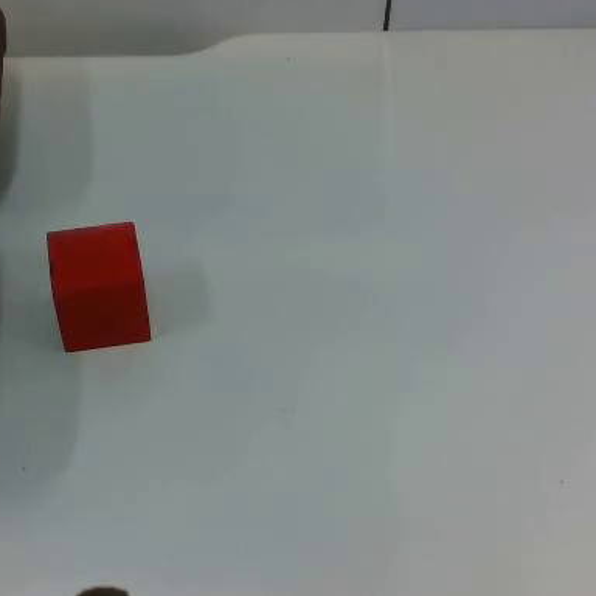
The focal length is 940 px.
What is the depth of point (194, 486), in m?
0.47
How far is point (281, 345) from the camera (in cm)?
52.3
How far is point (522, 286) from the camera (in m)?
0.54
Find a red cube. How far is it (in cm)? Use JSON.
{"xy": [98, 284], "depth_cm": 49.3}
